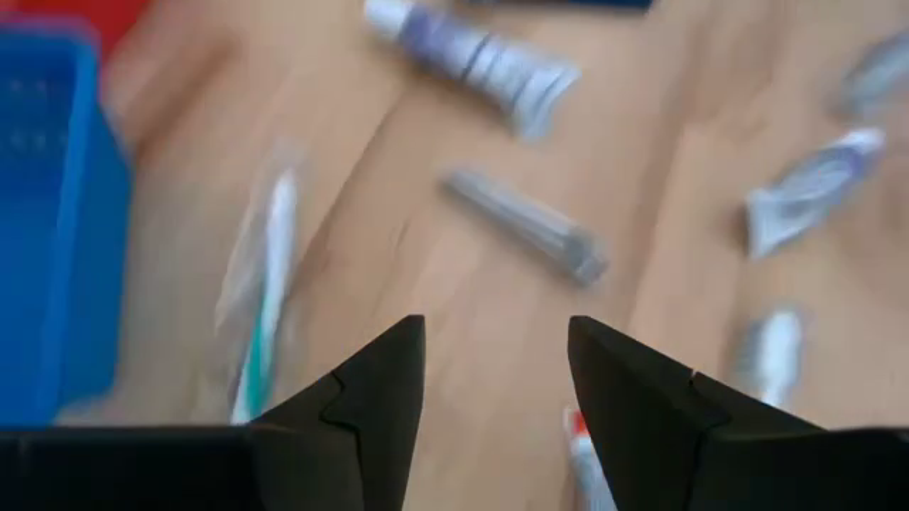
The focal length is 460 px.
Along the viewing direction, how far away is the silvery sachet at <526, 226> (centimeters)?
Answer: Around 19.5 centimeters.
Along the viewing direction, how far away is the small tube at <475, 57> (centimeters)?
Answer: Around 20.0 centimeters.
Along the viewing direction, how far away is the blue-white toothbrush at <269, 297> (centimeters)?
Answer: Around 16.7 centimeters.
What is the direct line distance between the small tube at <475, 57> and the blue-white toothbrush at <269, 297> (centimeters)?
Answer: About 13.2 centimeters, straight-line.
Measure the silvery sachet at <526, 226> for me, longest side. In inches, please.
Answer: It measures roughly 3.0 inches.
